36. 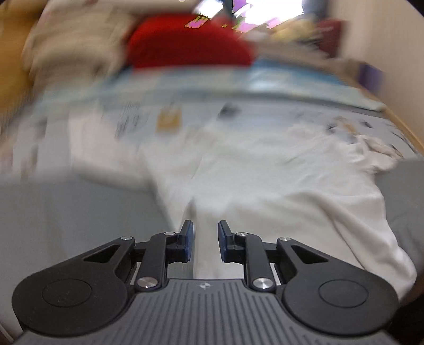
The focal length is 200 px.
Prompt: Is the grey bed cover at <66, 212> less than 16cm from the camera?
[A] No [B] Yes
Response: A

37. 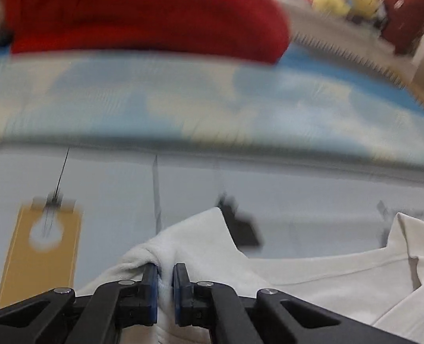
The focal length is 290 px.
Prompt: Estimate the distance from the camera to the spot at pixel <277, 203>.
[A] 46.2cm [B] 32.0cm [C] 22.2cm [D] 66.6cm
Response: B

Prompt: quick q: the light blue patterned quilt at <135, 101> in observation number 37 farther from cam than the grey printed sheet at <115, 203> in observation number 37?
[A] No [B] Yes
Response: B

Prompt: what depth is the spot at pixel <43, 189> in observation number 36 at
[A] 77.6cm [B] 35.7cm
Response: B

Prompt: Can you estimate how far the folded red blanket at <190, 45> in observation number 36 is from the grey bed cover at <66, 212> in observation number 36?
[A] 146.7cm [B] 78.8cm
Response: B

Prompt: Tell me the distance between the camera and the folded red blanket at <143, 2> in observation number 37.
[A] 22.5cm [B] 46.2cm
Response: B

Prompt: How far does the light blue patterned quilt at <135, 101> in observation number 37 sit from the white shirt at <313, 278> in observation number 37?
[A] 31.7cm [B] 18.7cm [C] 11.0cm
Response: A

